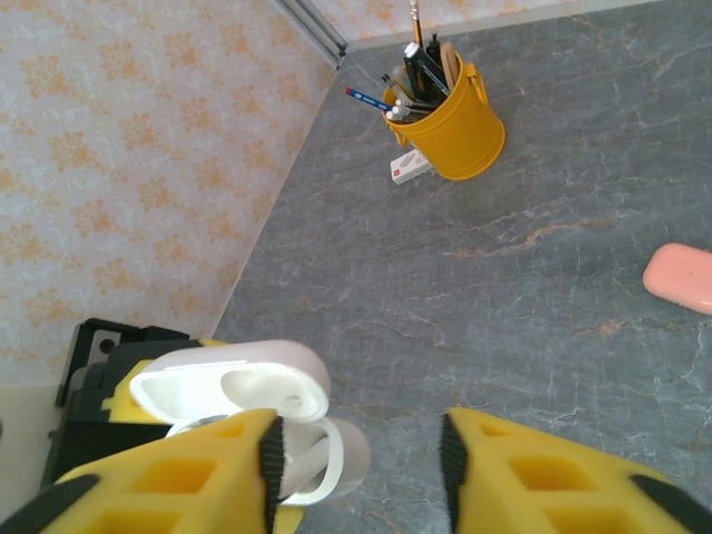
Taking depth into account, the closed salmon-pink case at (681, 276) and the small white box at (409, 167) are 0.32 m apart.
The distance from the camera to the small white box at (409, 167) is 0.55 m.
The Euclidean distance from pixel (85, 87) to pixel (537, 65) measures 0.59 m.
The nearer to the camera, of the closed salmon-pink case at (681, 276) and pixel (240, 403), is pixel (240, 403).
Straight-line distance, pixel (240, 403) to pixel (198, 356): 0.02 m.
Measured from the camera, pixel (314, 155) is 0.72 m away.
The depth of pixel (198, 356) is 0.12 m.
